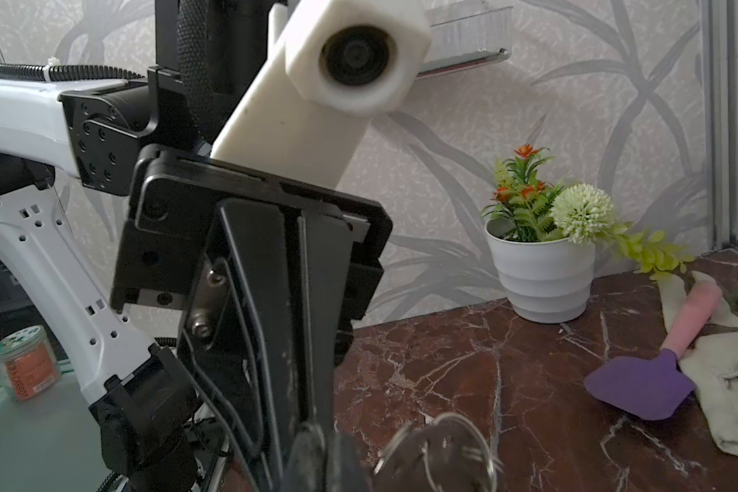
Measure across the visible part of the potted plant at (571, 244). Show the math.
Actual span: about 18.2 cm
Edges: (521, 315), (607, 194)
Apparent span = sqrt((607 - 521)^2 + (315 - 194)^2) = 148 px
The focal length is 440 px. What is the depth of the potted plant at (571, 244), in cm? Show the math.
Depth = focal length * actual span / apparent span = 440 * 18.2 / 148 = 54.1 cm
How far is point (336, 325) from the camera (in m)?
0.129
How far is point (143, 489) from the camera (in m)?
0.412
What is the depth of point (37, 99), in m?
0.269
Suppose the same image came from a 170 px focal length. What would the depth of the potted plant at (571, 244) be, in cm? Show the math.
Depth = focal length * actual span / apparent span = 170 * 18.2 / 148 = 20.9 cm
